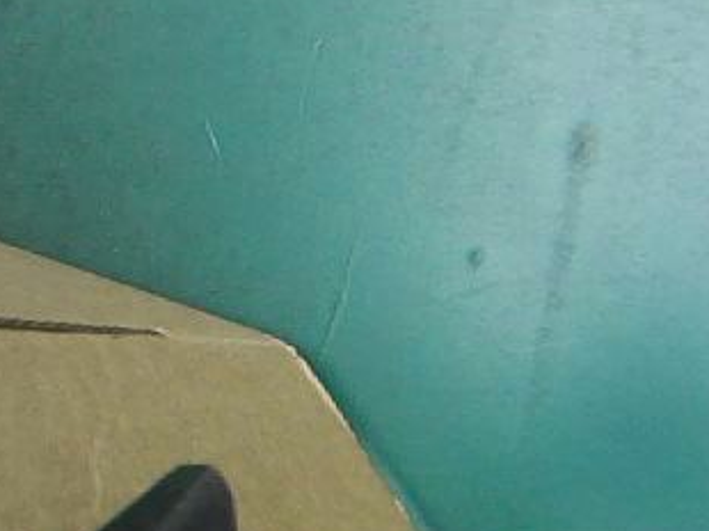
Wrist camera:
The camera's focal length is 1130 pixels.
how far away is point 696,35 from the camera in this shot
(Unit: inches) around 10.5 in
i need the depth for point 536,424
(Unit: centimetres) around 27.3 cm
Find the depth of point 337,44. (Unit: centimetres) around 29.3 cm
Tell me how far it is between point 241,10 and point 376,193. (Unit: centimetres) around 6.1 cm
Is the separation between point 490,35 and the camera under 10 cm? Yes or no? no
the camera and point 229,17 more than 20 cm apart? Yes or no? yes
